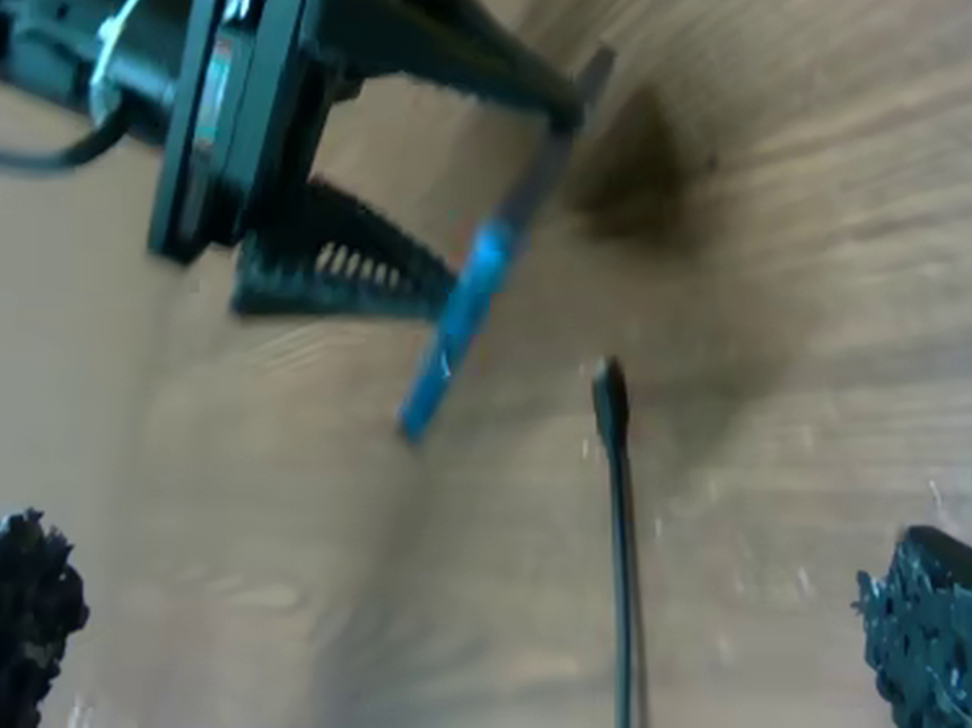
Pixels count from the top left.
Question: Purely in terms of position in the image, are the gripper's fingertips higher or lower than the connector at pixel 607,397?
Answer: Lower

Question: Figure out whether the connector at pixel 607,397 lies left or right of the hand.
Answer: Right

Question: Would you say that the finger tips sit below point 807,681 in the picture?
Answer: No

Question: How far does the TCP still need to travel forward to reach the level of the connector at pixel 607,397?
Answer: Roughly 17.8 cm

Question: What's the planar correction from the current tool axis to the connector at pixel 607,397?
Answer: 4.3 cm to the right, 9.7 cm down

